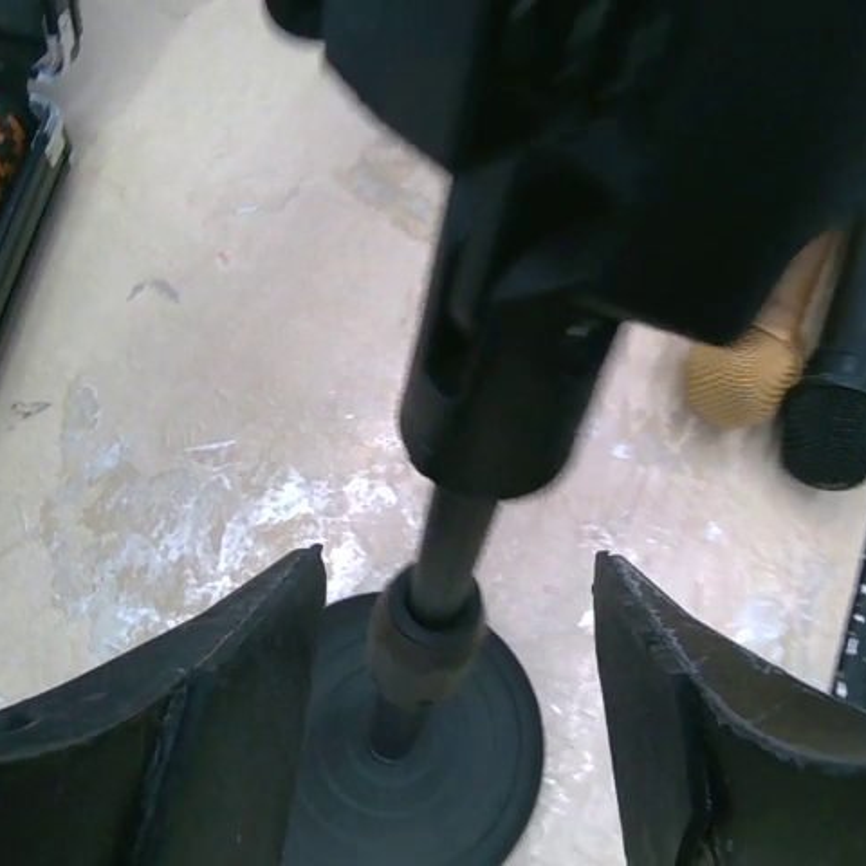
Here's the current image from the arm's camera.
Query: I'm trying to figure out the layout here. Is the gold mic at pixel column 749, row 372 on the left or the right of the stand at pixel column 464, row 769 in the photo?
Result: right
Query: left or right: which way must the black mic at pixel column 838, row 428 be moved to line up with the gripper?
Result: left
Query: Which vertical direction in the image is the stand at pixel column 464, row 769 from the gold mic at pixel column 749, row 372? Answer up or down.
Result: down
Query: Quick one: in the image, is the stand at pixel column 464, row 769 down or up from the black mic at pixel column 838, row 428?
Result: down
